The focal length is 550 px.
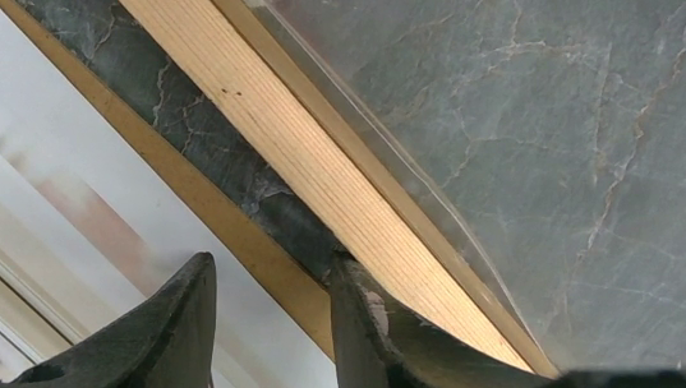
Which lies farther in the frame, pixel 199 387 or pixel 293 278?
pixel 293 278

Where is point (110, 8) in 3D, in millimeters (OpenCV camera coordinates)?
(-57, -46, 130)

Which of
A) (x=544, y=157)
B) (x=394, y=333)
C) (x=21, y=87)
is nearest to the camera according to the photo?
(x=394, y=333)

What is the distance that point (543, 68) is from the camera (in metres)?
0.145

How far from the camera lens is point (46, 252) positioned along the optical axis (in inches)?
5.67

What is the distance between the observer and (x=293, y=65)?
0.455 ft

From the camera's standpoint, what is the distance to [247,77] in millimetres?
134

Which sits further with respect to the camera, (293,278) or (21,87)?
(293,278)

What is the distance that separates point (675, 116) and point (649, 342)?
0.067 m

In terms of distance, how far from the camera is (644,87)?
0.148m

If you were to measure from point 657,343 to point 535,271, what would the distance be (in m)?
0.045

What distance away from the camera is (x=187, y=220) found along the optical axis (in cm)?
14.5

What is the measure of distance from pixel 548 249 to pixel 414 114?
55mm

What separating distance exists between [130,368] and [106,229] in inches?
3.22

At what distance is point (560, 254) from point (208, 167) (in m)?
0.100

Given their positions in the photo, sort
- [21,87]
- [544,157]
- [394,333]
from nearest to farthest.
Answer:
1. [394,333]
2. [21,87]
3. [544,157]

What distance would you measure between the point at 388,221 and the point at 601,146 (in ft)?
0.192

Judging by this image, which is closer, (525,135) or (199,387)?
(199,387)

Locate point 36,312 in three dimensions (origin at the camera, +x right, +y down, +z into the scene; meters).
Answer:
(-0.088, 0.034, 0.149)

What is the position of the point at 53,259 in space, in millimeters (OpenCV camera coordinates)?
(-81, 18, 145)

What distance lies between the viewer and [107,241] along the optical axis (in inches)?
5.70

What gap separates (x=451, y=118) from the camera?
0.146 metres

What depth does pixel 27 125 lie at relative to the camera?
5.24 inches
